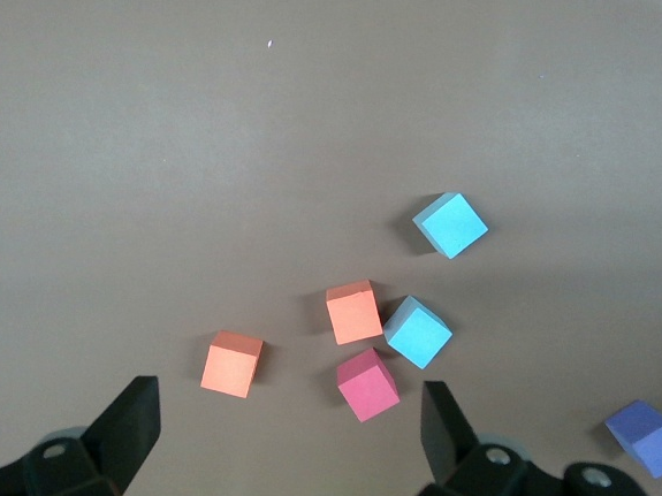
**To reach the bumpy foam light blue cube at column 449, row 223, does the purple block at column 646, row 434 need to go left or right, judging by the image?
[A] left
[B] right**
A

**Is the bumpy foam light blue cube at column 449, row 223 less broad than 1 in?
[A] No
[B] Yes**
A

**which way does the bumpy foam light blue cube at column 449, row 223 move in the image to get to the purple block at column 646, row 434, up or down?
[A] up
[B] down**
B

